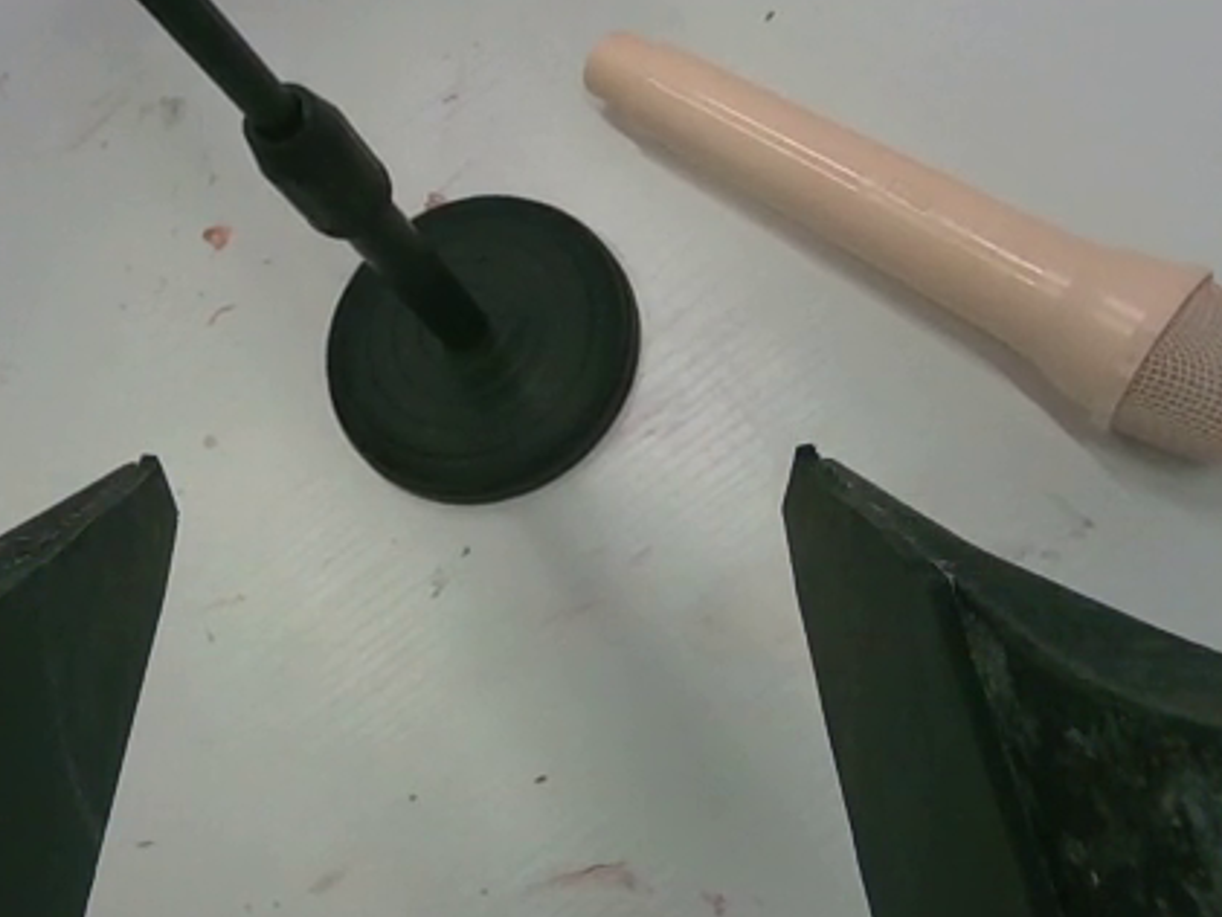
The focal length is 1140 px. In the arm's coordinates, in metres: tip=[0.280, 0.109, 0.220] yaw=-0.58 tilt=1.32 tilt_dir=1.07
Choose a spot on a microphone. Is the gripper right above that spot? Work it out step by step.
Microphone: pixel (1171, 361)
Spot straight below the gripper: (706, 694)
Gap right in the picture: about 0.129 m
Gap up in the picture: about 0.068 m
Picture right, in the arm's axes = (cos(yaw), sin(yaw)) = (cos(-0.58), sin(-0.58)) = (0.836, -0.548)
Picture up, in the arm's axes = (-sin(yaw), cos(yaw)) = (0.548, 0.836)
Move = gap right * picture right + gap up * picture up = 0.129 * (0.836, -0.548) + 0.068 * (0.548, 0.836) = (0.145, -0.014) m
Target = tip + move = (0.280, 0.109) + (0.145, -0.014) = (0.425, 0.095) m
Length of the move = sqrt(0.145^2 + (-0.014)^2) = 0.146 m
Lined up (within 0.02 m)? 0.146 >= 0.02, so no
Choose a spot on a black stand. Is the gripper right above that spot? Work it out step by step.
Black stand: pixel (489, 323)
Spot straight below the gripper: (706, 694)
Gap right in the picture: about -0.061 m
Gap up in the picture: about 0.120 m
Picture right, in the arm's axes = (cos(yaw), sin(yaw)) = (cos(-0.58), sin(-0.58)) = (0.836, -0.548)
Picture up, in the arm's axes = (-sin(yaw), cos(yaw)) = (0.548, 0.836)
Move = gap right * picture right + gap up * picture up = -0.061 * (0.836, -0.548) + 0.120 * (0.548, 0.836) = (0.015, 0.134) m
Target = tip + move = (0.280, 0.109) + (0.015, 0.134) = (0.295, 0.243) m
Length of the move = sqrt(0.015^2 + 0.134^2) = 0.135 m
Lined up (within 0.02 m)? 0.135 >= 0.02, so no
